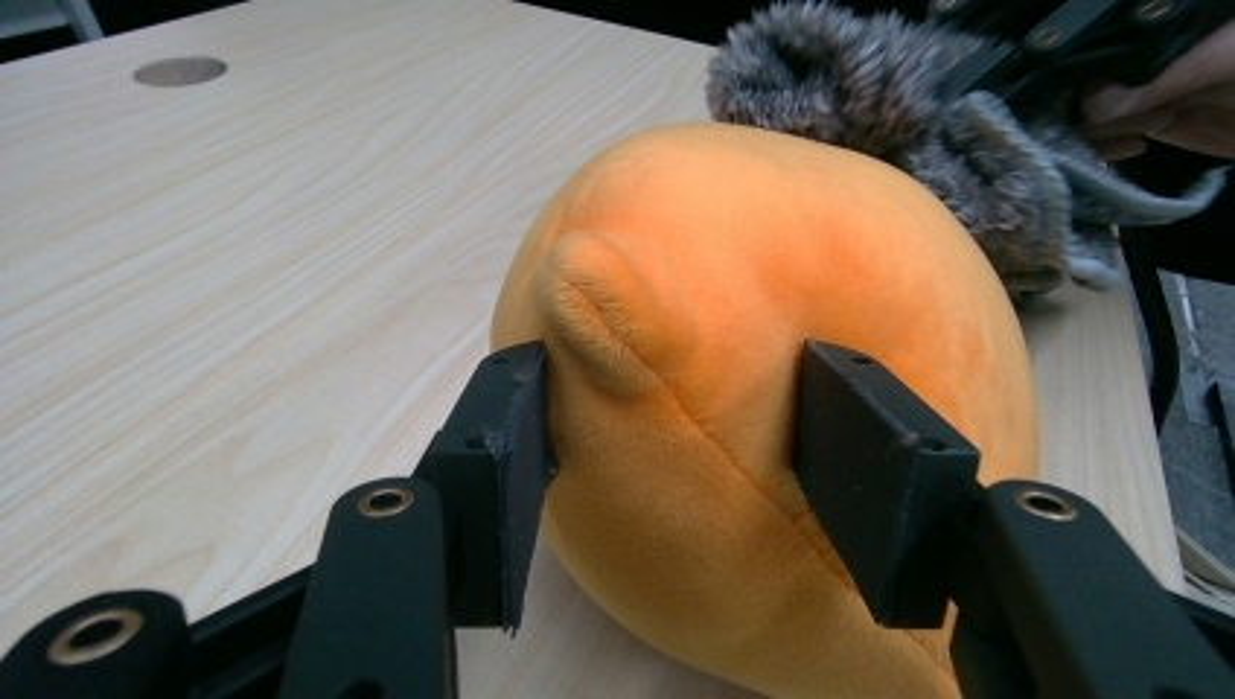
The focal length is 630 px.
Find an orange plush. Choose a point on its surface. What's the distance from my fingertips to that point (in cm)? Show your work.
Where the fingertips would meet: at (671, 391), depth ≈ 11.4 cm
Orange plush: at (755, 380), depth ≈ 9.1 cm
Ahead = object depth − fingertip depth = 9.1 − 11.4 = -2.3 cm
Right of the fingertips ≈ 1.0 cm
Down from the fingertips ≈ -0.3 cm
Total distance = √(ahead² + right² + down²) = √((-2.3)² + 1.0² + (-0.3)²) = 2.5 cm
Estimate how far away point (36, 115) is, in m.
0.325
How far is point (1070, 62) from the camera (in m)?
0.165
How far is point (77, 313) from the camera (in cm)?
22.1
